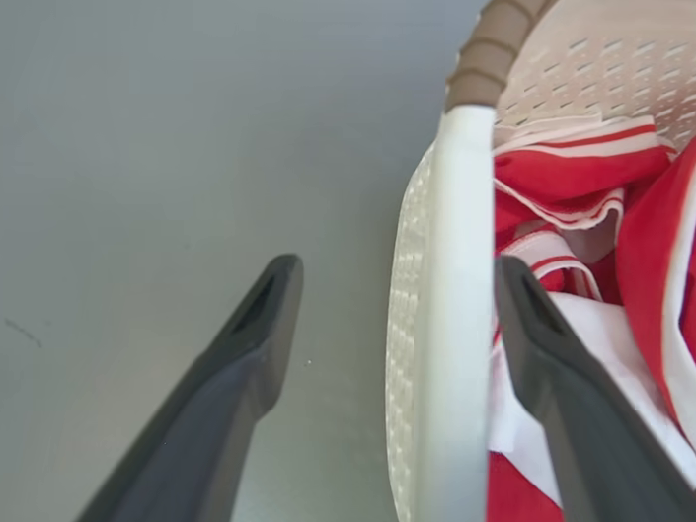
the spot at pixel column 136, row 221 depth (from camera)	20.4 centimetres
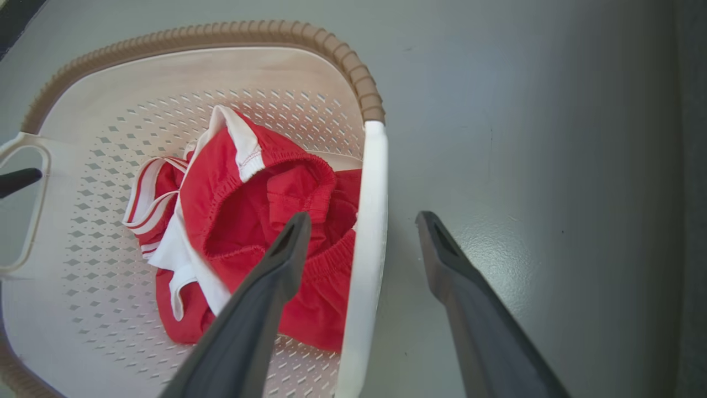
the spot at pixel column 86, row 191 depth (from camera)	23.0 centimetres
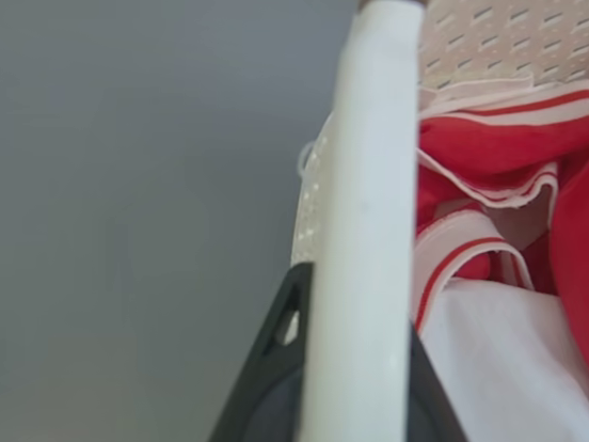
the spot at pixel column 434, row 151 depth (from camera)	17.8 centimetres
